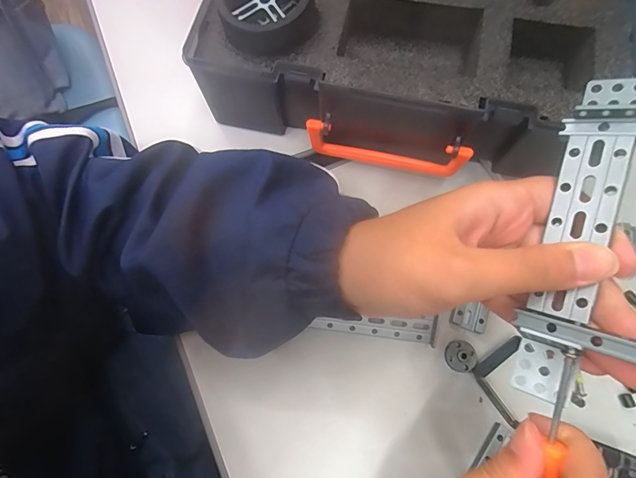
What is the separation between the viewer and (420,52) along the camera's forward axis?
29.3cm

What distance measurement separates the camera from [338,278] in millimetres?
178

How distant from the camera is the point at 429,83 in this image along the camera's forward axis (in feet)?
0.809

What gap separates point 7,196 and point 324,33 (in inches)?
8.69

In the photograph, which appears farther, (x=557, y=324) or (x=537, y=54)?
(x=537, y=54)

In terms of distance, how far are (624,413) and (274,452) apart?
245mm

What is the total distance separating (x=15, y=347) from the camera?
0.736 feet

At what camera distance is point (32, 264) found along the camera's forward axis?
0.202 meters

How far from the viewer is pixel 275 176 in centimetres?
20.6

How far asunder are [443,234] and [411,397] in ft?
0.495

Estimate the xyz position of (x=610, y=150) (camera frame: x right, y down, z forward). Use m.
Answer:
(0.124, -0.037, 0.158)

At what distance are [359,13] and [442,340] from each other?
0.253 m

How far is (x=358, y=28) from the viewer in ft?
0.970

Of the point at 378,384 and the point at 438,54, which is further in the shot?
the point at 438,54

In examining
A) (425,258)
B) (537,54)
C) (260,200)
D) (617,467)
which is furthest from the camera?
(537,54)

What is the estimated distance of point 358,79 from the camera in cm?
24.9

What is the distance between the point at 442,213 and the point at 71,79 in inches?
27.85

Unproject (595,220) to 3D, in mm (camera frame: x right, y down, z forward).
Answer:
(116, -8, 156)

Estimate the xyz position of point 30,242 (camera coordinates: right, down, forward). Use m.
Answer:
(-0.155, 0.002, 0.201)

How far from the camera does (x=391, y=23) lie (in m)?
0.290

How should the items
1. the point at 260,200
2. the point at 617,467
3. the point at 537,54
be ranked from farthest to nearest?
the point at 537,54, the point at 617,467, the point at 260,200

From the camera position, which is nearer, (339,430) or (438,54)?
(339,430)

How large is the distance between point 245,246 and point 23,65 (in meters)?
0.566
